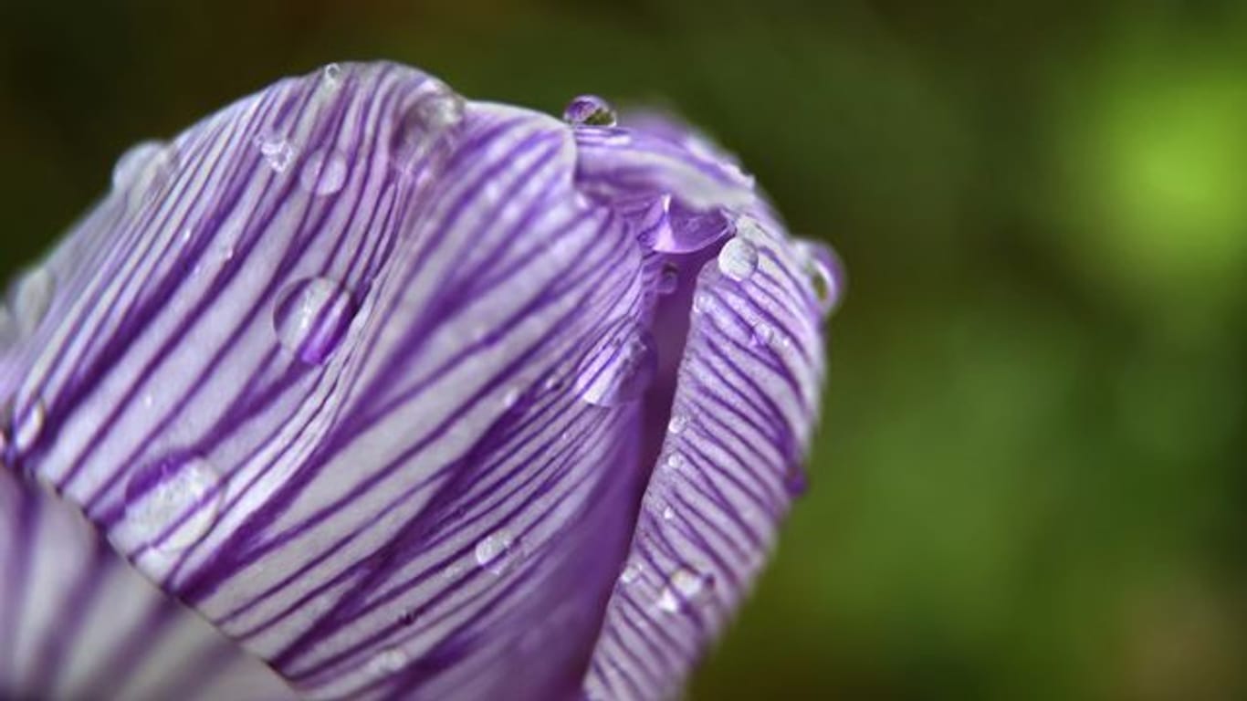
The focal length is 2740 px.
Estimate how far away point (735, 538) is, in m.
0.08
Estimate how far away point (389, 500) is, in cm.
7.4
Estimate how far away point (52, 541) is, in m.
0.08
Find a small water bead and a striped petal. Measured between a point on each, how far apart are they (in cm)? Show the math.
Small water bead: at (174, 502), depth ≈ 7.4 cm
Striped petal: at (719, 459), depth ≈ 7.7 cm
Gap in the image plane ≈ 1.5 cm
Depth gap = 7.7 − 7.4 = 0.3 cm
Straight-line distance = √(gap in the image plane² + depth gap²) = √(1.5² + 0.3²) = 1.5 cm
